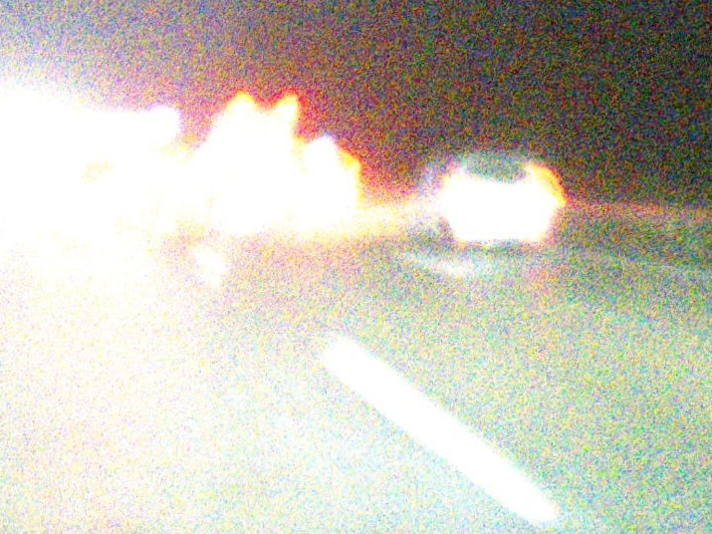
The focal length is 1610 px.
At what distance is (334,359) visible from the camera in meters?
13.7

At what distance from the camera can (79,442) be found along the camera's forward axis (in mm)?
9103

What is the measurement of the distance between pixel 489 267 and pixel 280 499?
22783 mm

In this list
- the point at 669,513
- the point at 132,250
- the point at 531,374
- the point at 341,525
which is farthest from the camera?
the point at 132,250

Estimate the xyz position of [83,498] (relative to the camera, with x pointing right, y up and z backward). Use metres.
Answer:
(-1.30, -1.06, -7.68)

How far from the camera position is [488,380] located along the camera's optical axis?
41.6 feet

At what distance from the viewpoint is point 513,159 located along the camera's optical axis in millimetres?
30626

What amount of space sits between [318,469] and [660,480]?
178 cm

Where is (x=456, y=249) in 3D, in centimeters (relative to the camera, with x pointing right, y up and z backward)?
(183, 31, -3028)

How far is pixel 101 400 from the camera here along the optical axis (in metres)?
10.9

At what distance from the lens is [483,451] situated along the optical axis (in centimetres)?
939

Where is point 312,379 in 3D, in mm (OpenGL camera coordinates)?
(-338, -797, -12190)

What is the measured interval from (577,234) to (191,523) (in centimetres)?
2399

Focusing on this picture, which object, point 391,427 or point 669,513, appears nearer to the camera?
point 669,513

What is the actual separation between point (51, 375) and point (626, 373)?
15.1ft

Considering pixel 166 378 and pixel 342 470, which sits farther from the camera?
pixel 166 378

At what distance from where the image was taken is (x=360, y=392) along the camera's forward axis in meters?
12.1

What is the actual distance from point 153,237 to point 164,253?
0.33m

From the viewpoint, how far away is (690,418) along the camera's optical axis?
35.3 ft

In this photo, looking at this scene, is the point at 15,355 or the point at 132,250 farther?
the point at 132,250

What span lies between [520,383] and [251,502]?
501 centimetres

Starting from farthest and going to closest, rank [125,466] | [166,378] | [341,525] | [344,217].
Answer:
[344,217] → [166,378] → [125,466] → [341,525]

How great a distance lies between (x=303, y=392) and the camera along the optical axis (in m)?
11.9
